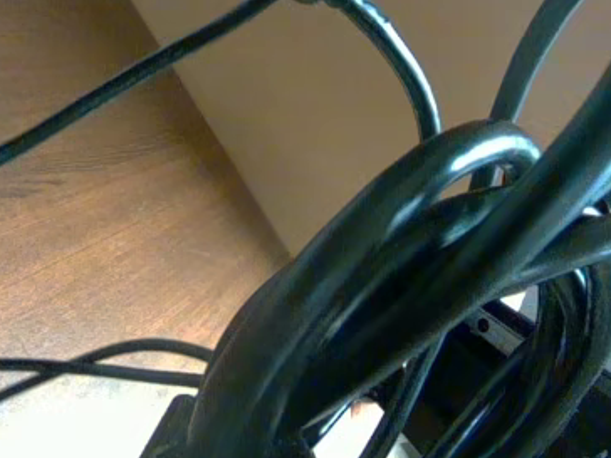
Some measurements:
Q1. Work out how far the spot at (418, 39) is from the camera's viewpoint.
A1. 29.3in

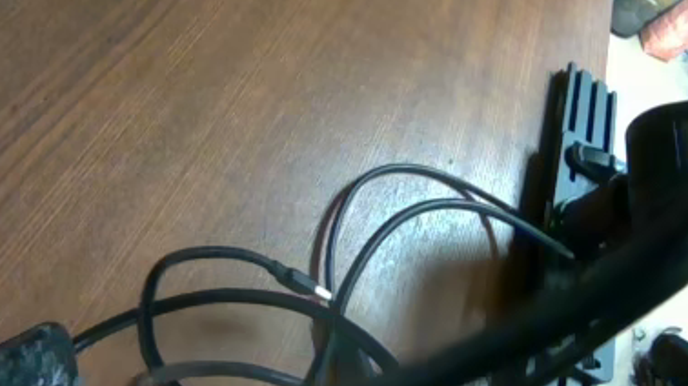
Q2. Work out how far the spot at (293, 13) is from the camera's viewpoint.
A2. 18.1in

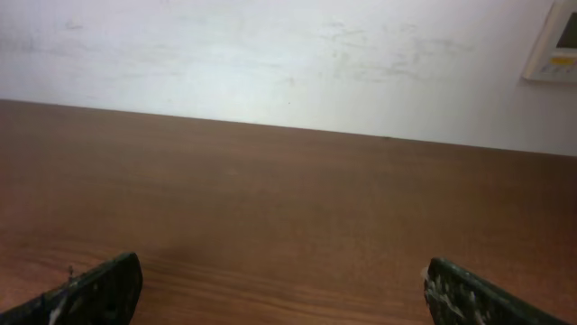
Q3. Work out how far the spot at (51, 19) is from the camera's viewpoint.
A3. 23.1in

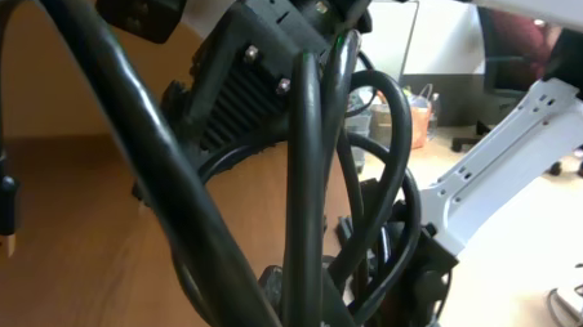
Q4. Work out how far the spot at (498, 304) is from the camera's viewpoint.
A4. 65.6in

